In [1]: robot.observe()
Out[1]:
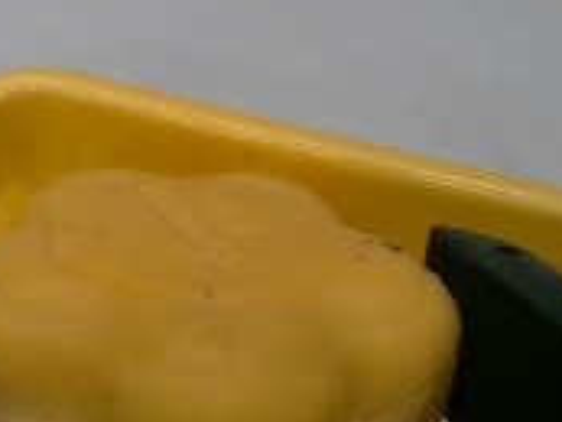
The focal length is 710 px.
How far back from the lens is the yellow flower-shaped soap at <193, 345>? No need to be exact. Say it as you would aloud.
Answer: three inches
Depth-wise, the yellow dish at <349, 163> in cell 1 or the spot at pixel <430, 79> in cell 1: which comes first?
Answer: the yellow dish at <349, 163> in cell 1
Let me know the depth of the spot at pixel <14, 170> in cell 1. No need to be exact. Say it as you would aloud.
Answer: five inches
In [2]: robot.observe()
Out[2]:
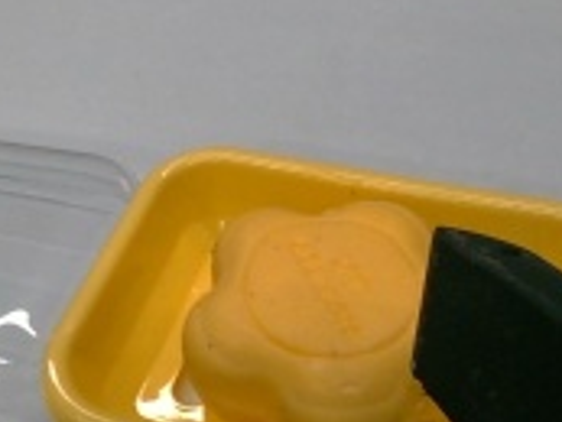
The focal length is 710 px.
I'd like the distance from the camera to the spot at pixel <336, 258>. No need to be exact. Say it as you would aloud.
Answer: six inches
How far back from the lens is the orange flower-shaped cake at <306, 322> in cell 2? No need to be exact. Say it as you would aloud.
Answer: six inches
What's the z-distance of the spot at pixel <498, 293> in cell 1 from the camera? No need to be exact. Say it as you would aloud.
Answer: three inches
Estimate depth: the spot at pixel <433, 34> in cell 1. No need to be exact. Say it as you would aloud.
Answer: seven inches
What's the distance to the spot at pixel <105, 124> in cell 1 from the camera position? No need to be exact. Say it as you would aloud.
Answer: five inches
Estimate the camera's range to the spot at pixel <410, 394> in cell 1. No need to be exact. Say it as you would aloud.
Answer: three inches
